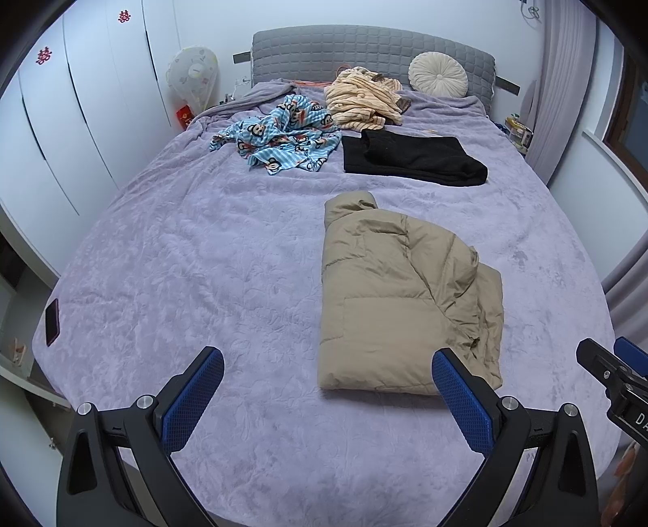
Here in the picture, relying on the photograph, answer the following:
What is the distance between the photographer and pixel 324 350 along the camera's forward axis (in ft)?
1.127

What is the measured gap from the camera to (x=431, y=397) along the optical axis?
0.338 metres

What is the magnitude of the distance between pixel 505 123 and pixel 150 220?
2393mm

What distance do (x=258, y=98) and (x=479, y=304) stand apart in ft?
4.607

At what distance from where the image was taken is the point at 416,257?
1.201ft

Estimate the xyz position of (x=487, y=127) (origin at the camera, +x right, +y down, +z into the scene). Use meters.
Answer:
(0.855, -0.794, 0.951)

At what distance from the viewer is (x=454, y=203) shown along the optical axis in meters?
0.627

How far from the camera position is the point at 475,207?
2.029ft

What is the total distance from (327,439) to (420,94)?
1.513 m

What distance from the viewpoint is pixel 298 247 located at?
550 millimetres

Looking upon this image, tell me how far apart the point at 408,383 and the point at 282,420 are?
193 mm

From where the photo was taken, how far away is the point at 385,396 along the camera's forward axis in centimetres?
34.8

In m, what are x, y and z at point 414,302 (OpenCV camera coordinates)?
(0.126, 0.034, 0.338)

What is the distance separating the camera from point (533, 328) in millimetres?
395

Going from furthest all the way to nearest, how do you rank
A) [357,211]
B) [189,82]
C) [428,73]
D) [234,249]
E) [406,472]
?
1. [189,82]
2. [428,73]
3. [234,249]
4. [357,211]
5. [406,472]

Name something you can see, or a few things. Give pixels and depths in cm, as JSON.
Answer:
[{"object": "folded tan puffer jacket", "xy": [405, 300], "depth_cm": 34.1}, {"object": "bed", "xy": [202, 263], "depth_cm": 52.4}]

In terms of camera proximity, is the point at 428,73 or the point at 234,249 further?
the point at 428,73
